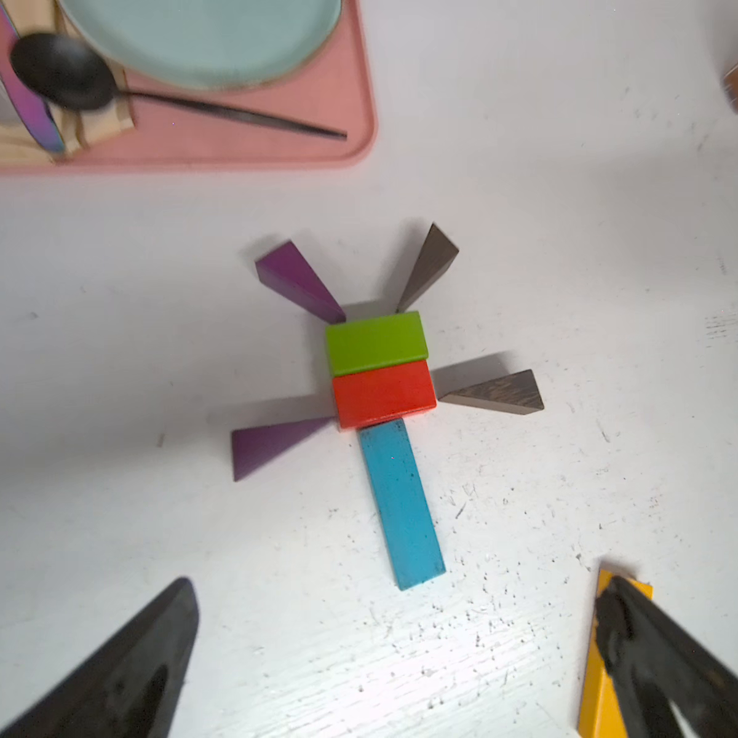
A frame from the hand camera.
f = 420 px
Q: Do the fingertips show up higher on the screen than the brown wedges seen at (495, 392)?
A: no
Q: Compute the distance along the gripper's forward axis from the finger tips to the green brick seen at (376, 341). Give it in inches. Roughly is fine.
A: 7 in
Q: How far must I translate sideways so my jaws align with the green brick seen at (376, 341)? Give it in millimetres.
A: left 13 mm
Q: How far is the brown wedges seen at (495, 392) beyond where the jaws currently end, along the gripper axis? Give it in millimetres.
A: 163 mm
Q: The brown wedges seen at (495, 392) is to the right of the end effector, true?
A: yes
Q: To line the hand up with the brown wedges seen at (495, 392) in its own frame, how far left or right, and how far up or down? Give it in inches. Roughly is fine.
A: right 2 in and down 2 in
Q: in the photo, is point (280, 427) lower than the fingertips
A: no
